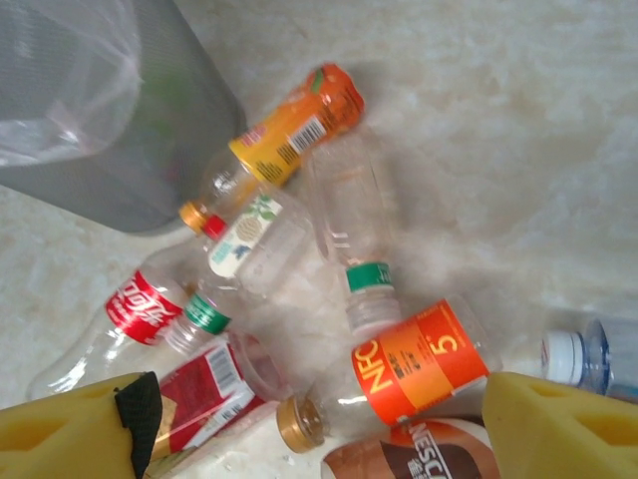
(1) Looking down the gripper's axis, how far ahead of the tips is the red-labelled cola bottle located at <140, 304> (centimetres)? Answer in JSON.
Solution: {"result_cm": 21.1}
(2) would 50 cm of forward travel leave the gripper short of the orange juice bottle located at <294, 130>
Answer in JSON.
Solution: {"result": false}
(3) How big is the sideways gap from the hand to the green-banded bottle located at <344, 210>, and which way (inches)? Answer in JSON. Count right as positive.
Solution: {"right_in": 0.9}
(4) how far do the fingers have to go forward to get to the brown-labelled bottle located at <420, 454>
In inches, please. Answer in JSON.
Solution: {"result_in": 3.4}
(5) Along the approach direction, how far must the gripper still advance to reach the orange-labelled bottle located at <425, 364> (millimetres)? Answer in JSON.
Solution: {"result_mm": 118}
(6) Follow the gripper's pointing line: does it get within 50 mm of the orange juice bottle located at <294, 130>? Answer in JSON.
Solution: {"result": true}
